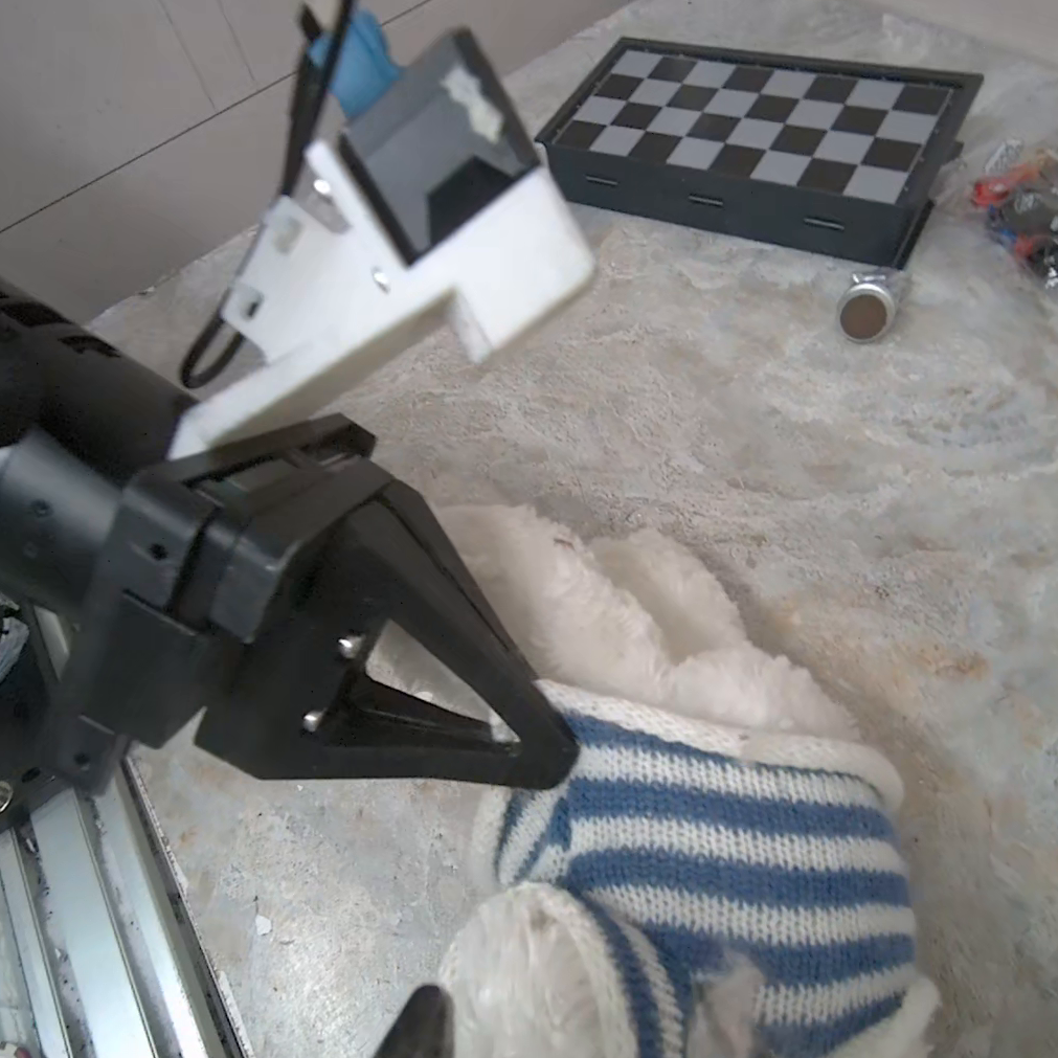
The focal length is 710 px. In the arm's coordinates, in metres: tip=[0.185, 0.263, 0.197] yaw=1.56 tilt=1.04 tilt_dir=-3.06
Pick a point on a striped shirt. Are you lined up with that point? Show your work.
Striped shirt: pixel (728, 850)
Spot straight below the gripper: (584, 1051)
Gap right in the image ≈ 0.033 m
Gap up in the image ≈ 0.038 m
Image right, in the arm's axes = (cos(yaw), sin(yaw)) = (cos(1.56), sin(1.56)) = (0.011, 1.000)
Image up, in the arm's axes = (-sin(yaw), cos(yaw)) = (-1.000, 0.011)
Move = gap right × image right + gap up × image up = 0.033 × (0.011, 1.000) + 0.038 × (-1.000, 0.011) = (-0.038, 0.033) m
Goal = tip + move = (0.185, 0.263) + (-0.038, 0.033) = (0.147, 0.296) m
Length of the move = √((-0.038)² + 0.033²) = 0.050 m
Lined up (within 0.02 m)? 0.050 ≥ 0.02, so no
